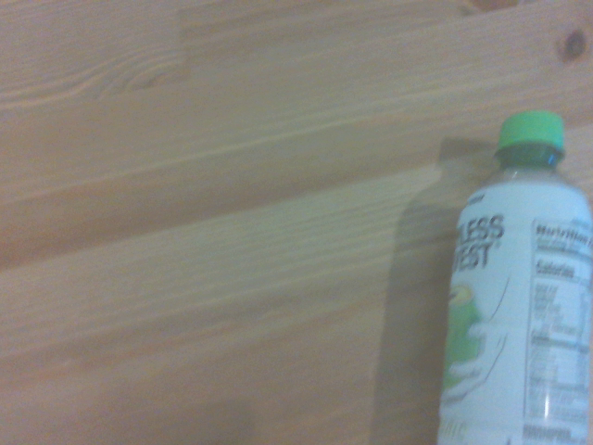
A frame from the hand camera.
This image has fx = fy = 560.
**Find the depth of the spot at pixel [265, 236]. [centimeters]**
29.5 centimeters

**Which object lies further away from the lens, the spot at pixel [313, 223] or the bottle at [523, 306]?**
The spot at pixel [313, 223]

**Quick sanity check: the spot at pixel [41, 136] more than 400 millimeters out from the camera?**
No

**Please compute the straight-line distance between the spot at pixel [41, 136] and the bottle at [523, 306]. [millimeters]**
258 millimeters

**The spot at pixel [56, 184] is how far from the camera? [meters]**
0.302 meters

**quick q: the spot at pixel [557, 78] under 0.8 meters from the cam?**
Yes

